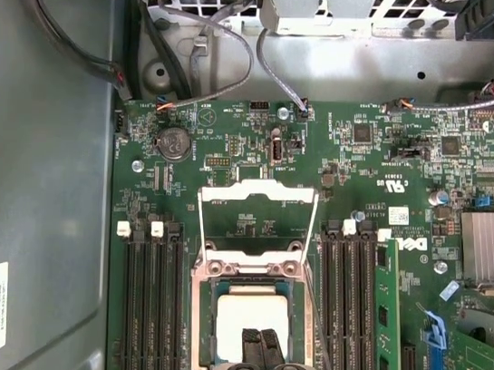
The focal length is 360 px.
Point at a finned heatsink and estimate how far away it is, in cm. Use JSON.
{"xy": [492, 244], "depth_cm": 21.7}
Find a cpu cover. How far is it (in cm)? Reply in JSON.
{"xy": [257, 189], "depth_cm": 17.8}
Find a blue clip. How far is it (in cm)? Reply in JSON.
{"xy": [435, 335], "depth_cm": 21.3}
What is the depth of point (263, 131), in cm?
23.5
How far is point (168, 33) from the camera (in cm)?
25.9
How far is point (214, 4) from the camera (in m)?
0.23
